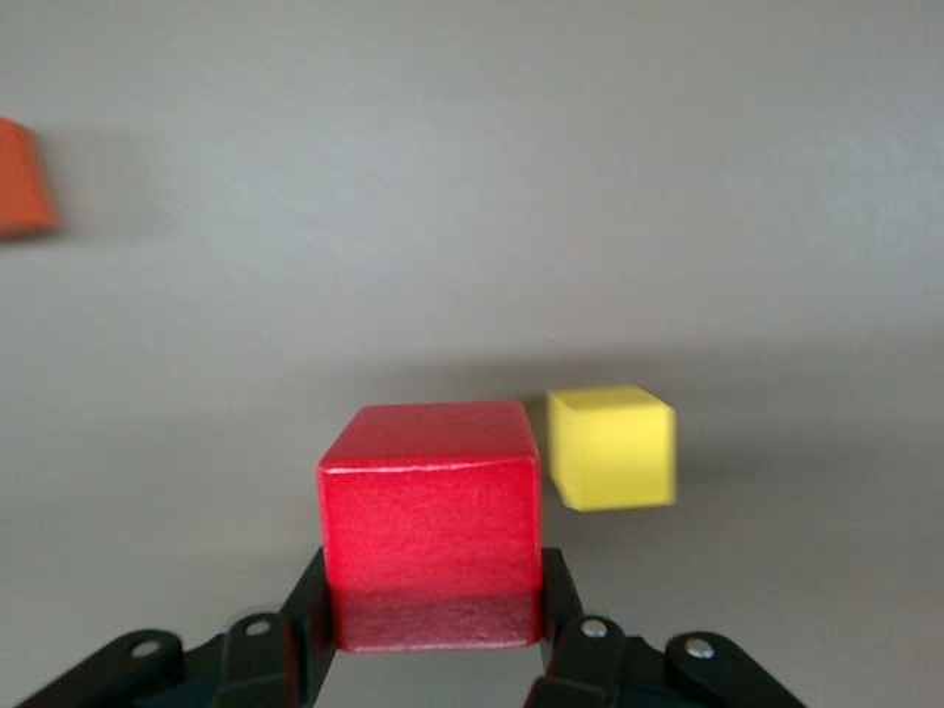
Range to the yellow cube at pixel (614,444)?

248 mm

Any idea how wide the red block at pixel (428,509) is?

50 mm

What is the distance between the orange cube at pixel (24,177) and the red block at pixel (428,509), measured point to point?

269 mm

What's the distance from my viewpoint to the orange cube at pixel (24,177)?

263 mm

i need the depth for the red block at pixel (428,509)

127 mm

